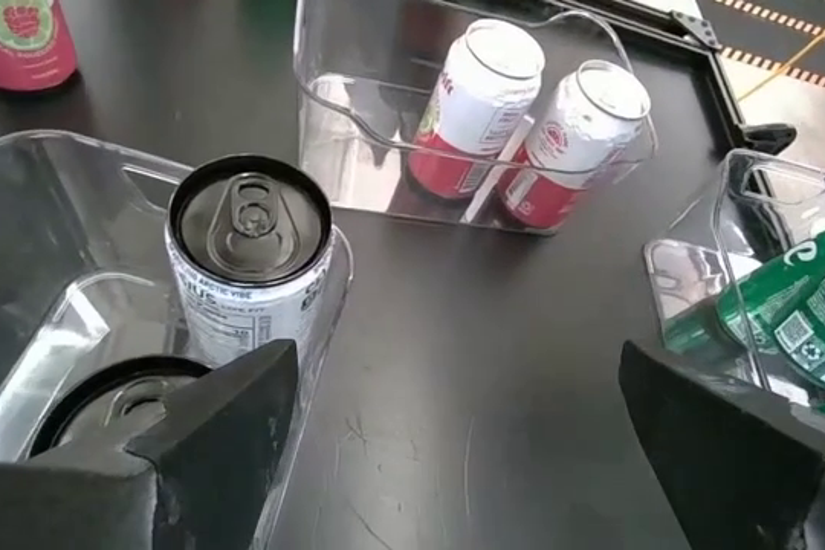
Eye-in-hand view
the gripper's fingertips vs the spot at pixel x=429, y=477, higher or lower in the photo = higher
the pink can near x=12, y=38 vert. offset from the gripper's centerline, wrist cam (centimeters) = up by 9
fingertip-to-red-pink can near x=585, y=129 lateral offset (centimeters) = right by 10
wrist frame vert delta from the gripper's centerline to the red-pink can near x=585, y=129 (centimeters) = up by 3
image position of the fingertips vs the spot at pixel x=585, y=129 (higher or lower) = lower
